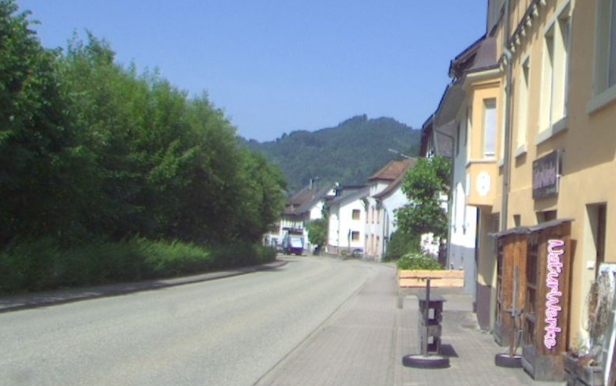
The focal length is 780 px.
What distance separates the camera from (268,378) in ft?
32.8

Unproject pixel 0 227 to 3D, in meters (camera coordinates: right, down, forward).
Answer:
(-9.72, 1.14, 26.62)

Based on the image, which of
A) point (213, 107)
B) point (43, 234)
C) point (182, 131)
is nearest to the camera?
point (43, 234)

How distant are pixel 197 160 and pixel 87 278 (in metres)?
16.4

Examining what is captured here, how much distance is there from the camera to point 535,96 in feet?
43.4

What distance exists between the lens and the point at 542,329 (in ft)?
29.6

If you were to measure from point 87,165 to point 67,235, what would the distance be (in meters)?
7.32

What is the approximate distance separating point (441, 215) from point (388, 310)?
63.3 ft

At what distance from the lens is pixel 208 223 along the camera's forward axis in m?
50.4

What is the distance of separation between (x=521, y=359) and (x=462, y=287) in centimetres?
1690

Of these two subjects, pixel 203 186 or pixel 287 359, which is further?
pixel 203 186

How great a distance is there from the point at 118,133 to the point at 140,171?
4.15m

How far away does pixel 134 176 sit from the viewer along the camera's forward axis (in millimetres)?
39283

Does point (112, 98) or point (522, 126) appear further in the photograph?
point (112, 98)

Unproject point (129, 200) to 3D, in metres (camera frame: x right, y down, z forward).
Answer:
(-8.53, 0.42, 39.67)

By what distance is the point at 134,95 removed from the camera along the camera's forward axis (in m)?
40.7

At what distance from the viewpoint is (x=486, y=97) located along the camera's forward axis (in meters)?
18.4

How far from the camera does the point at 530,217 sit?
507 inches

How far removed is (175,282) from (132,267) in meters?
2.41

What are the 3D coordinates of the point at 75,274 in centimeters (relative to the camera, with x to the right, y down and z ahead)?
(-709, 248, 2536)

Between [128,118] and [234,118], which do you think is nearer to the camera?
[128,118]

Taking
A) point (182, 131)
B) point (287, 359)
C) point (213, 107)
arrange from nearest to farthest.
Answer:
point (287, 359) < point (182, 131) < point (213, 107)

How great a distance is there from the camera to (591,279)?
28.8 ft
